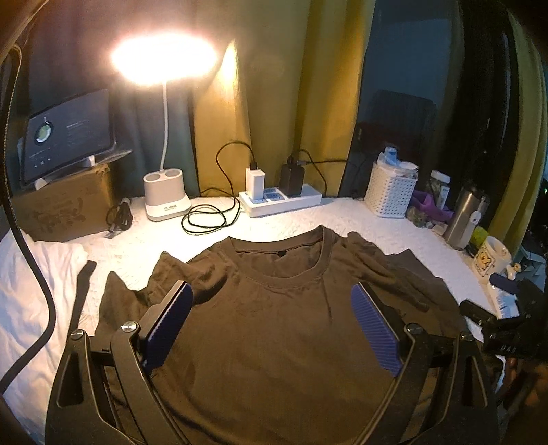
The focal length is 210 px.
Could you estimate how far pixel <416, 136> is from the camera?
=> 49.2 centimeters, roughly.
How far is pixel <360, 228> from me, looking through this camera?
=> Roughly 43.2 centimeters from the viewpoint.
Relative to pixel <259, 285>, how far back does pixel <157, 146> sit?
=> Around 8.7 centimeters, I think.
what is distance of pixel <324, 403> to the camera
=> Somewhere near 15.9 centimeters.
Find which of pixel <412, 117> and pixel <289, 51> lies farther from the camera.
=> The more distant is pixel <412, 117>.
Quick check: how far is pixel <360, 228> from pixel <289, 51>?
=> Roughly 39.8 centimeters in a straight line.
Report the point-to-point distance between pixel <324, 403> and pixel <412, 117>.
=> Estimated: 69.7 centimeters.
